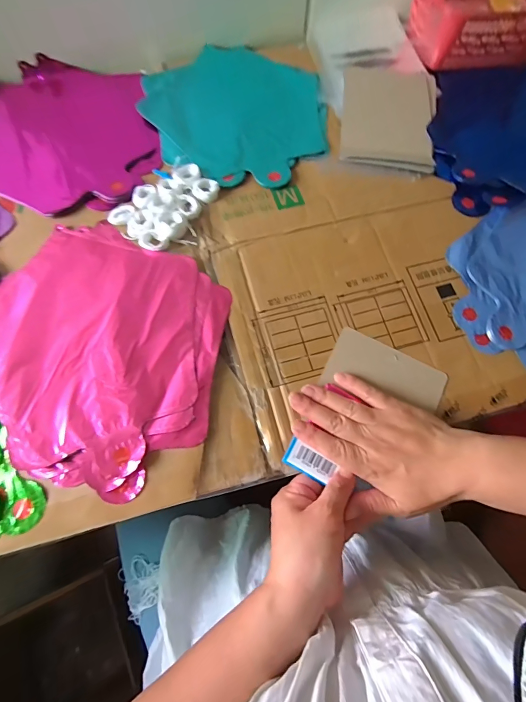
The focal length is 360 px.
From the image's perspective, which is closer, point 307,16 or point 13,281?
point 13,281

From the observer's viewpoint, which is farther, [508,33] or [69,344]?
[508,33]

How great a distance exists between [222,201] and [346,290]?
0.586ft

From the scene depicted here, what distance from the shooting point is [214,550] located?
0.467 meters

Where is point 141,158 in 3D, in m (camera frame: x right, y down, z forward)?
(-0.152, -0.239, 0.452)

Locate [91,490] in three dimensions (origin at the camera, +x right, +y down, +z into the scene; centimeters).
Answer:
(-15.0, 12.1, 31.6)

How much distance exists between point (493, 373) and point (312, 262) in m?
0.219

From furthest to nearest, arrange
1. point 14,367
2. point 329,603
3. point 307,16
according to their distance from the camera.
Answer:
point 307,16, point 14,367, point 329,603

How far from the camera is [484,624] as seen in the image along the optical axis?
0.707 feet

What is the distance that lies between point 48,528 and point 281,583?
0.199 meters

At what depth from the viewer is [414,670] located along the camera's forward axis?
195mm

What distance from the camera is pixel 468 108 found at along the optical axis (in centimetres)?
51.5

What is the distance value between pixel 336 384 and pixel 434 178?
0.293 metres

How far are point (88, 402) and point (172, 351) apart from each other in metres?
0.090

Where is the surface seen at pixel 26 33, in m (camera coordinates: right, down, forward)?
(-0.361, -0.484, 0.555)

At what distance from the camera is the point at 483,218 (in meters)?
0.425

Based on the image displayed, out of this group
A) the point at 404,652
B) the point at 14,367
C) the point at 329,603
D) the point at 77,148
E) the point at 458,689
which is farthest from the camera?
the point at 77,148

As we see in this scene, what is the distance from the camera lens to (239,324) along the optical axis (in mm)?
374

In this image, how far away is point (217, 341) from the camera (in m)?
0.367

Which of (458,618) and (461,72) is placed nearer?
(458,618)

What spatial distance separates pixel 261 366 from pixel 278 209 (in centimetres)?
19.0

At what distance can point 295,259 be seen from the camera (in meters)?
0.400

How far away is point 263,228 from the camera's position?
1.353ft
